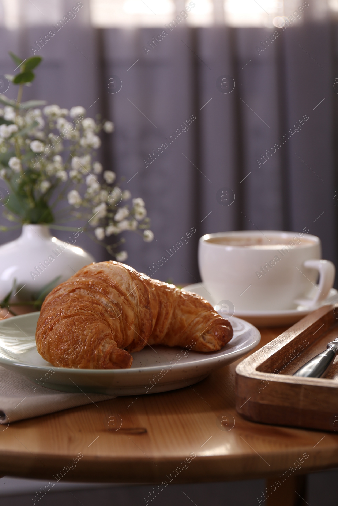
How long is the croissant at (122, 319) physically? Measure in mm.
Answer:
124 millimetres
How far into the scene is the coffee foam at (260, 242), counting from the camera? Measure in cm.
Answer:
66.3 centimetres
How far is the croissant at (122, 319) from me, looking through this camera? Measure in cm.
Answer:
46.2 centimetres
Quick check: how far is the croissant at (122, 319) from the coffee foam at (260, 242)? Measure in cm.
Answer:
23.9 centimetres
